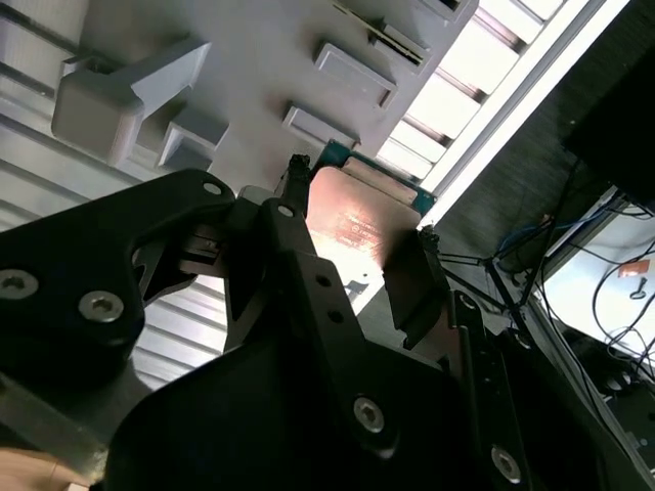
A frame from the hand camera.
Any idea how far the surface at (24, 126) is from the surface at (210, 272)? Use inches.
12.0 inches.

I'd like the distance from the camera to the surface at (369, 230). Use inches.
5.8 inches.

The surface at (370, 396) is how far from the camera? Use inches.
2.6 inches.

